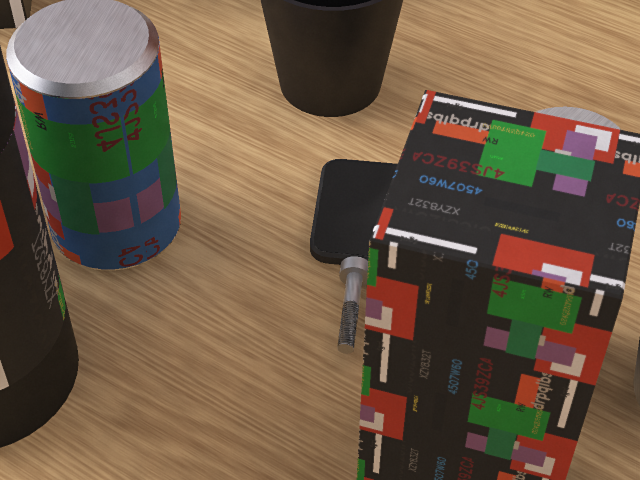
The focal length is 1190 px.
**Question:** So is the bolt at (351, 301) further from the camera than 100 cm, would you say? Write 1 for yes and 0 for no.
**Answer:** 0

**Question:** Determine whether pixel (416, 451) is positioned farther from the camera than pixel (525, 189). Write 1 for yes and 0 for no.
**Answer:** 1

**Question:** Depth reading at pixel (503, 458) (centimeters)? Round it. Reply in plain English.
**Answer:** The camera sees pixel (503, 458) at a depth of 41 cm.

**Question:** How far from the camera would you say the can at (98, 130) is (centimeters)? Round it. Reply in plain English.
**Answer:** Measured from the camera, the can at (98, 130) is 51 cm away.

